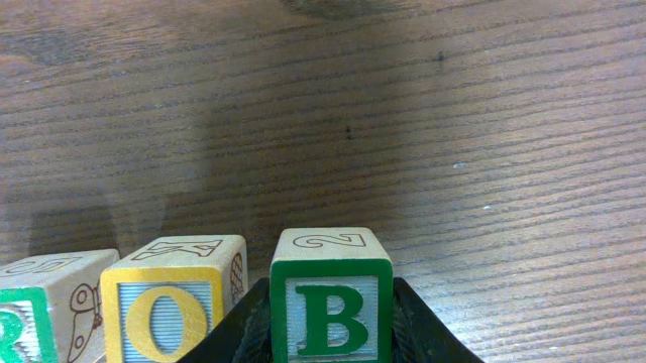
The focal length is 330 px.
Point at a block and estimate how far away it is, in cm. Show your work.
Position in the image: (330, 272)
Edges: (271, 295), (392, 294)
Span in pixels = sqrt((392 - 271)^2 + (295 - 294)^2) = 121 px
Real span ≈ 2.9 cm
Distance = focal length * real span / span in pixels = 330 * 2.9 / 121 = 7.9 cm
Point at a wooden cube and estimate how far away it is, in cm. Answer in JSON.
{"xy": [50, 298], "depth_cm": 7.9}
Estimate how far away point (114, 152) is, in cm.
10.5
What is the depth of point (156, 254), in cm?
8.9
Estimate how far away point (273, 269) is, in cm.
7.7
